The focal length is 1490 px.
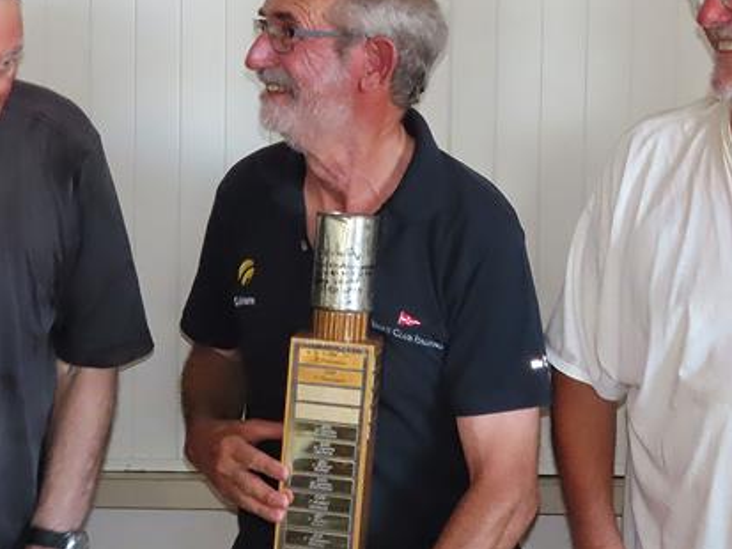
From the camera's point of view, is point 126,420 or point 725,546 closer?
point 725,546

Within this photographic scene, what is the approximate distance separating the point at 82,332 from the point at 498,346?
57 centimetres

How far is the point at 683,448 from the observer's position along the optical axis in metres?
1.94

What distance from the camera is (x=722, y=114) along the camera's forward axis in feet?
6.69

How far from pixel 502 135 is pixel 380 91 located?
0.47 meters

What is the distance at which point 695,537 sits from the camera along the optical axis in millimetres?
1939

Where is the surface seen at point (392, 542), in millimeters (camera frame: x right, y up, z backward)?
(36, -366, -2020)

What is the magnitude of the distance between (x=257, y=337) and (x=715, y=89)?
70 centimetres

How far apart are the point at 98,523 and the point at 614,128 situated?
1.09 metres

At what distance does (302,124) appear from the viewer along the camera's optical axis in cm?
199

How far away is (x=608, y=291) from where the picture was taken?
2031 mm

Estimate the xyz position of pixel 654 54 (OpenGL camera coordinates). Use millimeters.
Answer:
(468, 357, -2416)

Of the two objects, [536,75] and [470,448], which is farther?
[536,75]

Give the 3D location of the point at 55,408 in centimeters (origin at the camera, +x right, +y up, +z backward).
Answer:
(-43, -19, -208)

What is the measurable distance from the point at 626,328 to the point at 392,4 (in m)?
0.54

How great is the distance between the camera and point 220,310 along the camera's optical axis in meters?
2.18

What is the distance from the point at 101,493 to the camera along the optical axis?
2.45 meters

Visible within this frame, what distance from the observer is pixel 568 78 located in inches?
95.3

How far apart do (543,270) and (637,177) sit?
45 cm

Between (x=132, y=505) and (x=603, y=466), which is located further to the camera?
(x=132, y=505)

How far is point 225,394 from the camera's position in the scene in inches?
86.8
